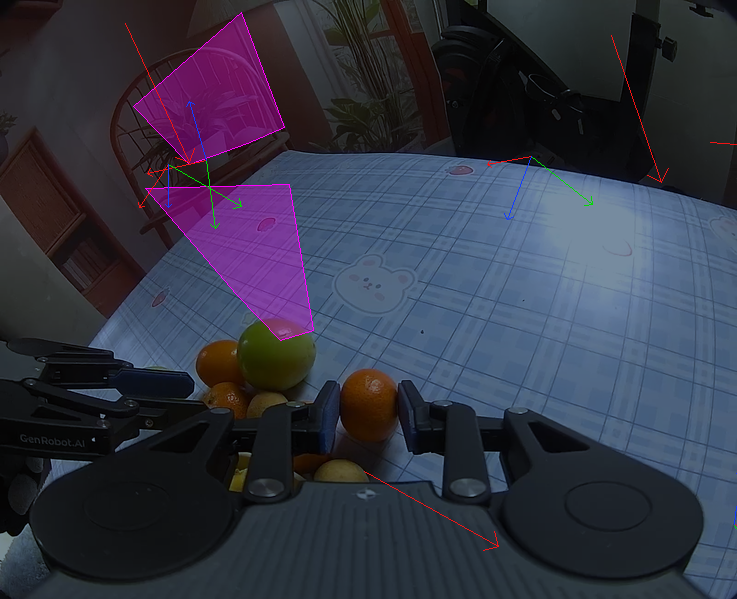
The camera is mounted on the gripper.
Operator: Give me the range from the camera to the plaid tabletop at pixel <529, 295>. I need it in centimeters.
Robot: 20.7
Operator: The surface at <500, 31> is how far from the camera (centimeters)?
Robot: 68.2
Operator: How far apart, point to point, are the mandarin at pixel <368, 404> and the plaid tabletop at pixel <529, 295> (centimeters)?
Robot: 13.5
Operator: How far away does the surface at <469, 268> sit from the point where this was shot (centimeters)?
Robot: 23.9
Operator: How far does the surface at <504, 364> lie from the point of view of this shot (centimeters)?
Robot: 18.3
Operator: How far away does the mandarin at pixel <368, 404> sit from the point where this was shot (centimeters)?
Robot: 13.6
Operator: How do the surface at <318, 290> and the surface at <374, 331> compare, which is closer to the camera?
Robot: surface at <374, 331>
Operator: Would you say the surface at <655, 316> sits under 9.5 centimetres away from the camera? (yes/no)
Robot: No.
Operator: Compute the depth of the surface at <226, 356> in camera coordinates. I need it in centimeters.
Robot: 22.0
